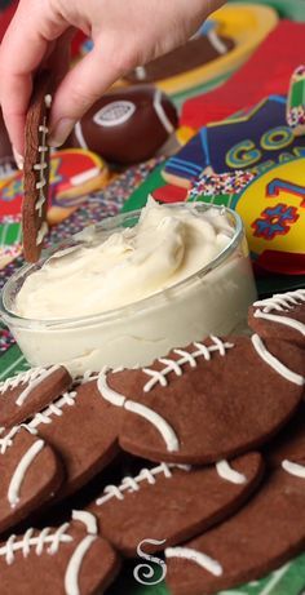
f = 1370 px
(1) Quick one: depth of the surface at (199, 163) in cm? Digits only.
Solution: 81
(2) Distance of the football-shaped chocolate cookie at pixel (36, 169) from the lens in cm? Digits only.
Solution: 65
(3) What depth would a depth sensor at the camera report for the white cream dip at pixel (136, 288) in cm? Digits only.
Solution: 60
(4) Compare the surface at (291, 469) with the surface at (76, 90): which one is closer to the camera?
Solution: surface at (291, 469)
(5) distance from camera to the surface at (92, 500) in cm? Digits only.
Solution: 54
